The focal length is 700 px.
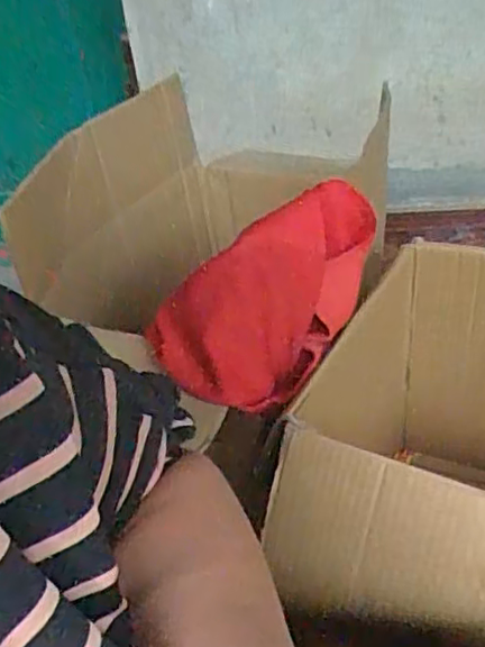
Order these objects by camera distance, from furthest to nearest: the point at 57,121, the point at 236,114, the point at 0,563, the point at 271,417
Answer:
1. the point at 57,121
2. the point at 236,114
3. the point at 271,417
4. the point at 0,563

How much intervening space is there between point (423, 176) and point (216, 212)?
0.449 m

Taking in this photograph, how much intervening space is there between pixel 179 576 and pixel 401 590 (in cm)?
31.2

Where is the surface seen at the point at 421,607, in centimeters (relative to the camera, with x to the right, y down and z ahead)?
(13.4, 21.1, 50.2)

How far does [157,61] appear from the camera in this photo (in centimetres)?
127.4

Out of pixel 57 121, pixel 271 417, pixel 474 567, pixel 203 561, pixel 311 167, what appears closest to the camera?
pixel 203 561

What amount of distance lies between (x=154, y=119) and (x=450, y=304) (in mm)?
478

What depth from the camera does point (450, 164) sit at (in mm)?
1233

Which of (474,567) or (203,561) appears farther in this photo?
(474,567)

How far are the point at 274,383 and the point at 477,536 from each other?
21.5cm

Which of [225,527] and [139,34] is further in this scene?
[139,34]

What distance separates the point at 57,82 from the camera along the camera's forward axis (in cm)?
148.8

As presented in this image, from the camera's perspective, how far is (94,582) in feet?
0.679

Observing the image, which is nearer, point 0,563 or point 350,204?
point 0,563

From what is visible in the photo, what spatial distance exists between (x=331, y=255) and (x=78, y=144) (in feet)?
1.343

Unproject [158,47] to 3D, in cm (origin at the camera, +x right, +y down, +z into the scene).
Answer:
(-14.2, -47.4, 126.3)

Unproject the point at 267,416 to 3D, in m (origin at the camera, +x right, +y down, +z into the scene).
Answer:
(0.022, 0.080, 0.600)

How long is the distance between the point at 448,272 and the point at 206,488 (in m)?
0.532

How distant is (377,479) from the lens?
0.514 meters

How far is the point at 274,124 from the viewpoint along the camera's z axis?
4.095 feet

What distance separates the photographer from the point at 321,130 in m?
1.235

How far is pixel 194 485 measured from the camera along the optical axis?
298mm

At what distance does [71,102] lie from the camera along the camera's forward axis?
148.4 cm
